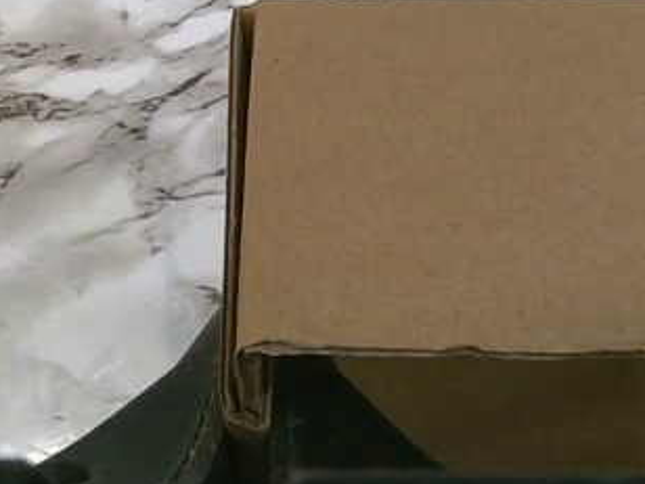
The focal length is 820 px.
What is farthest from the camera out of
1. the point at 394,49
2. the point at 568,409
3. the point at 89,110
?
the point at 89,110

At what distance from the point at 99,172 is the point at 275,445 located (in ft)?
0.46

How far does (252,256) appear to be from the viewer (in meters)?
0.09

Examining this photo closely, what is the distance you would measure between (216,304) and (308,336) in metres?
0.12

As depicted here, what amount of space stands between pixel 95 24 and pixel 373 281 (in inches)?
6.45

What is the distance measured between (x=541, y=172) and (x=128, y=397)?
13.0 cm

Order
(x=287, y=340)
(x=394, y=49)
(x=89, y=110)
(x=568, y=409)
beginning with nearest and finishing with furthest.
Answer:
(x=287, y=340), (x=394, y=49), (x=568, y=409), (x=89, y=110)

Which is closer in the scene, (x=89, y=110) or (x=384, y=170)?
(x=384, y=170)

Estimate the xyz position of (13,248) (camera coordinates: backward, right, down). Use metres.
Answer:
(-0.205, -0.078, 0.002)

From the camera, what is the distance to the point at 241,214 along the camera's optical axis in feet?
0.31

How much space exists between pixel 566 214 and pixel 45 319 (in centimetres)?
14.5

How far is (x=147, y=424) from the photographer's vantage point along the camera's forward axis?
0.09 m

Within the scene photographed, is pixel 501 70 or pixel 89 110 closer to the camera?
pixel 501 70

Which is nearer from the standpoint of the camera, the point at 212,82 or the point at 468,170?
the point at 468,170

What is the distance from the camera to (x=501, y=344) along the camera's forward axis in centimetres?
8.5

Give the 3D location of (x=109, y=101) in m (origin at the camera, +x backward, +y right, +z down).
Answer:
(-0.216, -0.057, -0.037)

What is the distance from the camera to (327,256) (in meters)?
0.09

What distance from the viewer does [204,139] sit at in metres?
0.21

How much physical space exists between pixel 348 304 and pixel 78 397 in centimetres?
12.7

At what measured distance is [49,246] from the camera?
0.672 feet

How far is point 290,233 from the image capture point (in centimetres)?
9.2

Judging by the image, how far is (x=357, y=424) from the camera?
9.1 centimetres

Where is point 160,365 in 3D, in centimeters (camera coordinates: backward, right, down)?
(-19.7, -3.9, 3.0)
